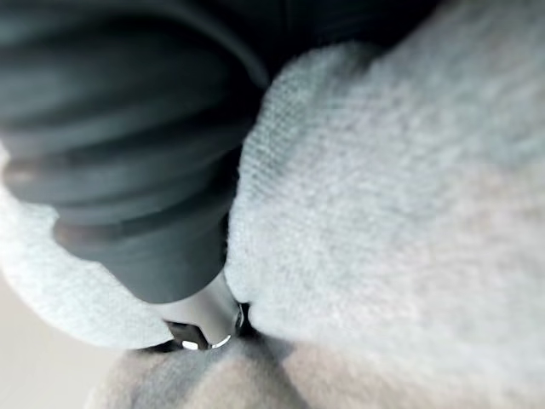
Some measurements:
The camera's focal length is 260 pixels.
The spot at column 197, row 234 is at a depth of 6.9 cm.
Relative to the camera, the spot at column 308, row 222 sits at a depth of 6.3 cm.
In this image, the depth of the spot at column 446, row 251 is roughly 3.8 cm.
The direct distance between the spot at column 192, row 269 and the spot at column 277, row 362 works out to 3.9 cm.
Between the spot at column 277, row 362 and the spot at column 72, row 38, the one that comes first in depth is the spot at column 72, row 38.
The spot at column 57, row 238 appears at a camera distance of 6.3 cm.
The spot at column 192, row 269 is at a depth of 7.4 cm.
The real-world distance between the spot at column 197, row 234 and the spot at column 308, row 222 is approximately 3.0 cm.
